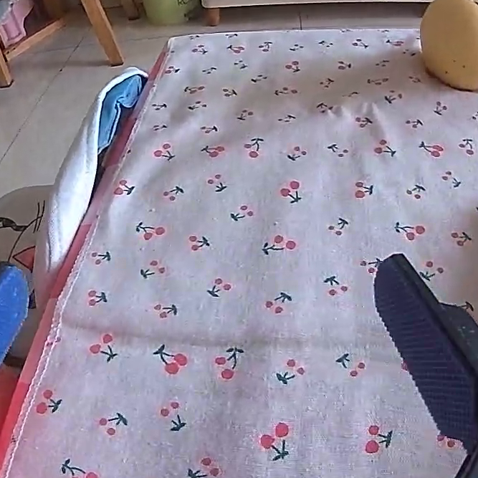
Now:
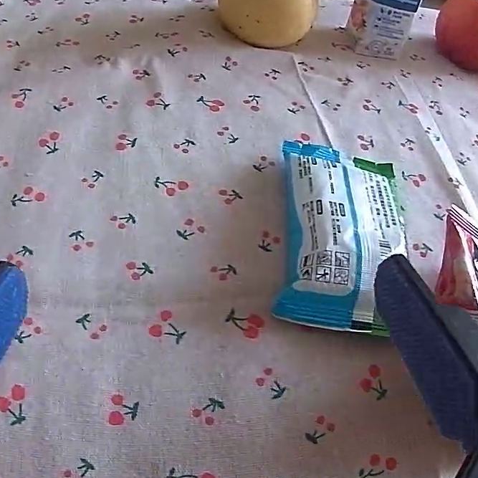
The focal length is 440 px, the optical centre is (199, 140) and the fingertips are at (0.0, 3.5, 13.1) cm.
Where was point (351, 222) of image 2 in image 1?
out of view
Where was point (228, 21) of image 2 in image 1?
[433, 66]
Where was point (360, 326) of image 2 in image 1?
out of view
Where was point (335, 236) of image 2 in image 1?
out of view
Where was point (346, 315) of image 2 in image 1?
out of view
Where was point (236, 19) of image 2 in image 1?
[442, 65]
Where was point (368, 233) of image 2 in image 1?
out of view
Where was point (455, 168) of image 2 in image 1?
out of view
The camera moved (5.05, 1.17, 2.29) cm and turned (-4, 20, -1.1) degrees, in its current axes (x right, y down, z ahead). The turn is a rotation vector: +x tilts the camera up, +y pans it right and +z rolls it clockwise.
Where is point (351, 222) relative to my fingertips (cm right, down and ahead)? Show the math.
Same point in image 1: out of view, so can't triangulate
Depth by eye ≈ 20.3 cm
Right of the camera ≈ 7.4 cm
Down from the camera ≈ 4.0 cm
Offset = (right, down, depth) - fingertips = (7.4, 4.0, 20.3) - (0.0, 3.5, 13.1) = (7.4, 0.5, 7.2) cm
Between the fingers? no
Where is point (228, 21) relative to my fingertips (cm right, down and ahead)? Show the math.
Same point in image 1: (433, 66)
Lens distortion: too large to triangulate
Depth by eye ≈ 33.9 cm
Right of the camera ≈ 2.3 cm
Down from the camera ≈ -9.4 cm
Offset = (right, down, depth) - fingertips = (2.3, -9.4, 33.9) - (0.0, 3.5, 13.1) = (2.3, -12.9, 20.8) cm
Between the fingers? no
